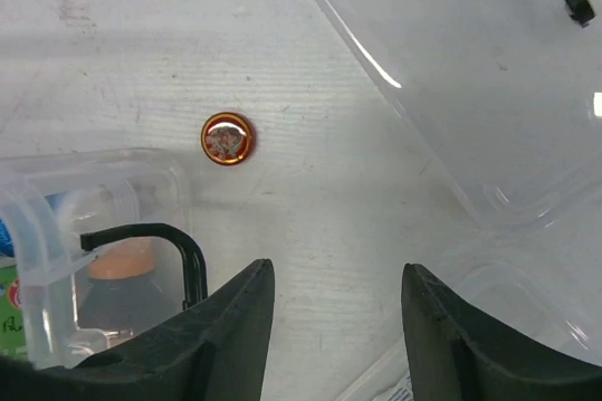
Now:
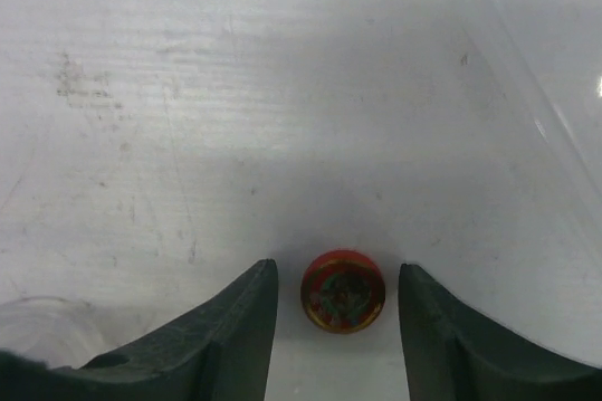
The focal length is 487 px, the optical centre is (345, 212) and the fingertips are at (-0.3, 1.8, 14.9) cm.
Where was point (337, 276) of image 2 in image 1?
[221, 124]
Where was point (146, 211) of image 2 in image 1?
[110, 91]
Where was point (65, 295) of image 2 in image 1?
[62, 146]
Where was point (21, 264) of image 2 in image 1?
[38, 126]
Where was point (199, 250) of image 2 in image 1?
[142, 115]
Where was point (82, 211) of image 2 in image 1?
[72, 91]
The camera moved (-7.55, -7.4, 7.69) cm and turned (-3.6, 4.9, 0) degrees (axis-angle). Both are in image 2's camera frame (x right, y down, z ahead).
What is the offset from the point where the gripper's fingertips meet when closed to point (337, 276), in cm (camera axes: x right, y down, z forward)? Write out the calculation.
Same point in image 1: (221, 124)
Lens distortion: small
Without the rotation = (221, 124) rotated by (3.6, -4.9, 0) degrees = (173, 89)
Disparity in y = 89 - 276 = -187 px
Pixels from centre = 89 - 212 = -123 px
Depth = (focal length * move down - pixels from centre * move ahead) / disparity = (487 * (-7.4) - (-123) * 7.69) / (-187) = (-3603.8 - (-945.87)) / (-187) = -2657.93 / (-187) = 14.2 cm
Right of the camera = (x - centre x) * depth / focal length = (337 - 345) * 14.2 / 487 = -0.2 cm
Down from the camera = (y - centre y) * depth / focal length = (276 - 212) * 14.2 / 487 = 1.9 cm
From the fingertips = (right, down, depth) - fingertips = (-0.2, 1.9, 14.2) - (-0.3, 1.8, 14.9) = (0.1, 0.1, -0.7) cm
Is that point where the fingertips would close? yes
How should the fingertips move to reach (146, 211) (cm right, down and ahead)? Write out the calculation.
Same point in image 1: (110, 91)
Lens distortion: small
Without the rotation = (110, 91) rotated by (3.6, -4.9, 0) degrees = (51, 51)
Disparity in y = 51 - 211 = -160 px
Pixels from centre = 51 - 212 = -161 px
Depth = (focal length * move down - pixels from centre * move ahead) / disparity = (487 * (-7.4) - (-161) * 7.69) / (-160) = (-3603.8 - (-1238.09)) / (-160) = -2365.71 / (-160) = 14.8 cm
Right of the camera = (x - centre x) * depth / focal length = (146 - 345) * 14.8 / 487 = -6.0 cm
Down from the camera = (y - centre y) * depth / focal length = (211 - 212) * 14.8 / 487 = 0.0 cm
From the fingertips = (right, down, depth) - fingertips = (-6.0, 0.0, 14.8) - (-0.3, 1.8, 14.9) = (-5.7, -1.8, -0.1) cm
Is that point where the fingertips would close? no
